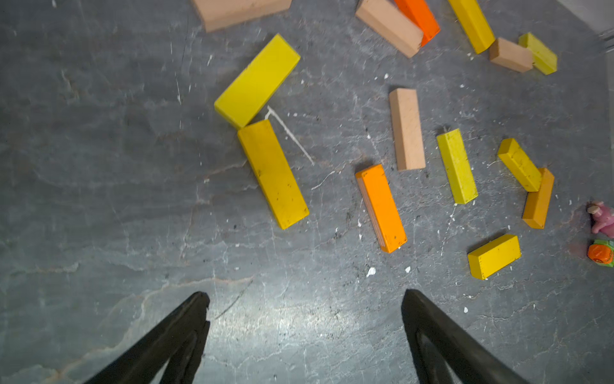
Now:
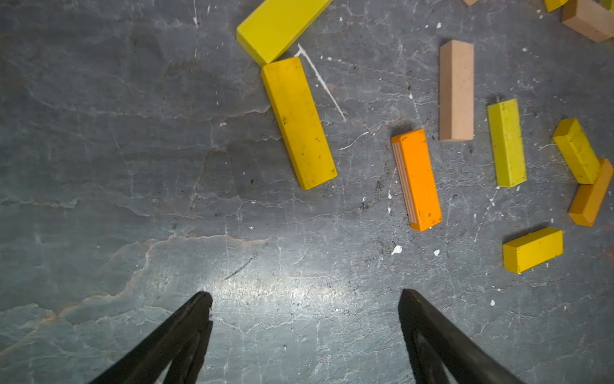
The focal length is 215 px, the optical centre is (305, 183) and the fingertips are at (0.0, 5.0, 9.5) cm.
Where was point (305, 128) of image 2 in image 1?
[278, 177]
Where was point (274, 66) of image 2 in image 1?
[247, 129]
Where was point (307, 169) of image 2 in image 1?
[282, 212]
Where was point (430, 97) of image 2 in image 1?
[385, 135]
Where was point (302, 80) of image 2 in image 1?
[272, 137]
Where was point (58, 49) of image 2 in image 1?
[62, 136]
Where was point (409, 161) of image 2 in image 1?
[371, 192]
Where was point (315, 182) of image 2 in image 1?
[290, 222]
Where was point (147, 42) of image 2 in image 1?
[138, 121]
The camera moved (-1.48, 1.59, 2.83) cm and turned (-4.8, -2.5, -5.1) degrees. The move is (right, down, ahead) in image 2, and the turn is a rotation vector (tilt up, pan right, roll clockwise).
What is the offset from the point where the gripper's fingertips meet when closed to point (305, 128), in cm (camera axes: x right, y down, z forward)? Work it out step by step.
Same point in image 1: (278, 177)
Lens distortion: small, but non-square pixels can throw off triangulation
Depth by eye ≈ 16.4 cm
Right of the camera ≈ 0.0 cm
Down from the camera ≈ -4.0 cm
Offset = (right, down, depth) - fingertips = (0.0, -4.0, 16.4) - (0.0, 5.0, 9.5) = (0.0, -9.0, 6.9) cm
Between the fingers? no
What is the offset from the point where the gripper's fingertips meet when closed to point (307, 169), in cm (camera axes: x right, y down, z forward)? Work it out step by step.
Same point in image 1: (282, 212)
Lens distortion: small, but non-square pixels can throw off triangulation
Depth by eye ≈ 16.5 cm
Right of the camera = (x - centre x) · depth / focal length = (307 - 305) · 16.5 / 215 = 0.2 cm
Down from the camera = (y - centre y) · depth / focal length = (169 - 183) · 16.5 / 215 = -1.1 cm
Offset = (right, down, depth) - fingertips = (0.2, -1.1, 16.5) - (0.0, 5.0, 9.5) = (0.2, -6.1, 7.0) cm
Between the fingers? no
